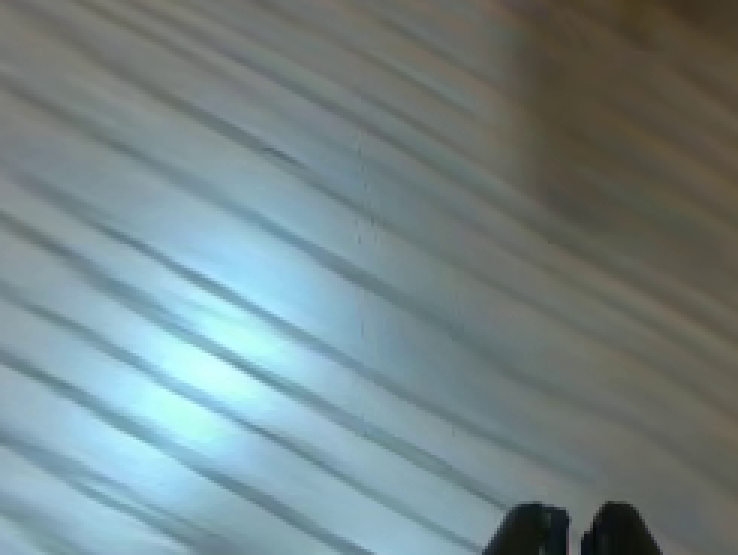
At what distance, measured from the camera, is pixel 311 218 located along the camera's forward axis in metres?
0.16

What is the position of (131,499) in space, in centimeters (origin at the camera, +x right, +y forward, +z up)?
(-3.9, 17.9, -3.7)

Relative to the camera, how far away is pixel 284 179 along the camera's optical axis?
0.16 m

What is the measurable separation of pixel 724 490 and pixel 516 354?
4.4 centimetres

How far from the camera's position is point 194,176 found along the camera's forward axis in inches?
6.32

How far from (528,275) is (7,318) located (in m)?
0.09

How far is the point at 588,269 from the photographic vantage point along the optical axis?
0.514ft

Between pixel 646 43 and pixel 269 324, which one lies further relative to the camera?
pixel 269 324

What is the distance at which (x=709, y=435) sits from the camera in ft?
0.53

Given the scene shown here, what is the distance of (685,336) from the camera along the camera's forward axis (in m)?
0.16

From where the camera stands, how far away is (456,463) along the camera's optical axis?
0.557 feet

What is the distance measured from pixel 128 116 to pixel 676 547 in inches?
4.61

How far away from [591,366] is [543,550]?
0.08 m

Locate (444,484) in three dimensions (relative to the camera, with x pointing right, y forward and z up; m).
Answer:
(0.014, 0.171, -0.035)

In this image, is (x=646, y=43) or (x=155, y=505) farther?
(x=155, y=505)

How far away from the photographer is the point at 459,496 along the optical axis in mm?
172

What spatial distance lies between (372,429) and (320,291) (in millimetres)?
26

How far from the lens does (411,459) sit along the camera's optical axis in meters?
0.17

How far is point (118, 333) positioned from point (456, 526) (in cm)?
6.5

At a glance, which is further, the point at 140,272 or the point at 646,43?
the point at 140,272

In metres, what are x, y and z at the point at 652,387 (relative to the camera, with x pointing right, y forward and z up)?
(0.048, 0.161, -0.019)
